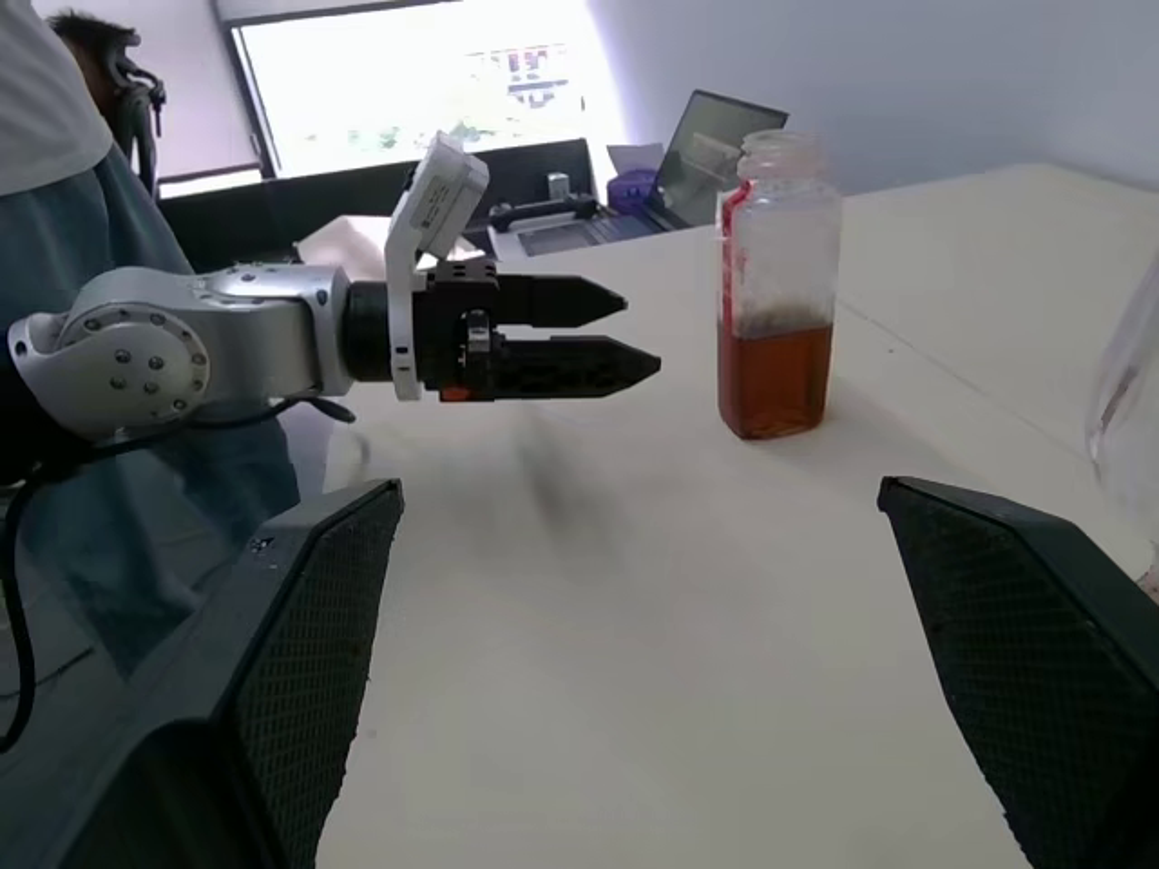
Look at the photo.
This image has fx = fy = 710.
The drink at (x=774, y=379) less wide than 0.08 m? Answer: yes
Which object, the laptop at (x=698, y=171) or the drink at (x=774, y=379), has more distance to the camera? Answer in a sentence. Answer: Of the laptop at (x=698, y=171) and the drink at (x=774, y=379), the one sitting further away is the laptop.
